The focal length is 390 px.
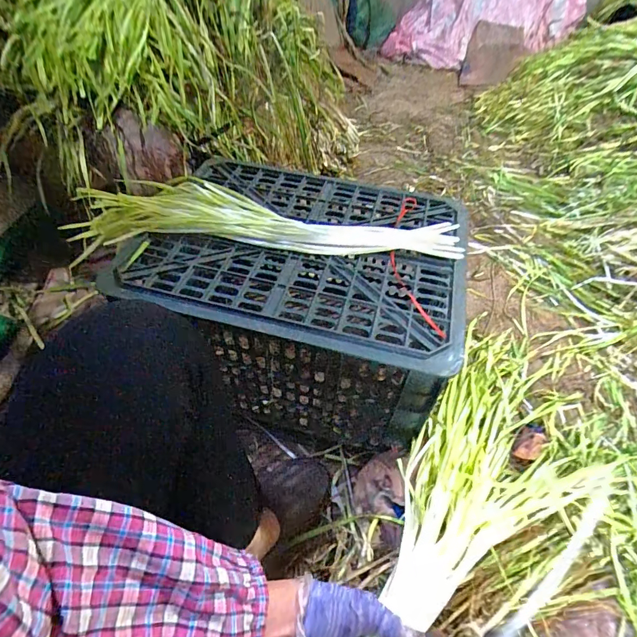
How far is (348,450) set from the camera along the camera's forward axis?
2.252 ft

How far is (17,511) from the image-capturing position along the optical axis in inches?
9.68

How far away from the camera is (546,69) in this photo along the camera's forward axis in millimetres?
1507

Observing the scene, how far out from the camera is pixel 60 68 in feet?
2.078

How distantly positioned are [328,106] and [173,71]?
0.544 m

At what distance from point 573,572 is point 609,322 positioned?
22.70 inches

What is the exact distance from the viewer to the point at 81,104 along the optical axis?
675 millimetres

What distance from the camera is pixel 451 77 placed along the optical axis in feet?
6.611

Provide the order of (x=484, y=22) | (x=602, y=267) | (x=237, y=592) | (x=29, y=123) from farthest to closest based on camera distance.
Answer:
(x=484, y=22)
(x=602, y=267)
(x=29, y=123)
(x=237, y=592)

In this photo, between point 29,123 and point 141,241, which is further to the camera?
point 29,123

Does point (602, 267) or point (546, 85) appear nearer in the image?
point (602, 267)

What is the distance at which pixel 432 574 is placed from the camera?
1.460 ft

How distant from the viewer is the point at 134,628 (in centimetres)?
27.8

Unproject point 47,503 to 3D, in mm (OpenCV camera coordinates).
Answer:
(-179, 122, 259)

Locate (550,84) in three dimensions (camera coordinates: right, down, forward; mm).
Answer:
(881, -889, 1486)

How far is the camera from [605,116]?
1366mm

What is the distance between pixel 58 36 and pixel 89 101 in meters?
0.099

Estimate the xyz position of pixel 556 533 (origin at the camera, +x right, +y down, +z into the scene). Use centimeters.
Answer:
(35.4, 32.0, 58.3)

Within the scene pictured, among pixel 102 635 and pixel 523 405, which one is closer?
pixel 102 635

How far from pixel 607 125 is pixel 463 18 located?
1346mm

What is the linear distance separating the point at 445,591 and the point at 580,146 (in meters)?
1.539

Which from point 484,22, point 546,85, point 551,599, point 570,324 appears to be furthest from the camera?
point 484,22

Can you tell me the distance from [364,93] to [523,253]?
1187 millimetres
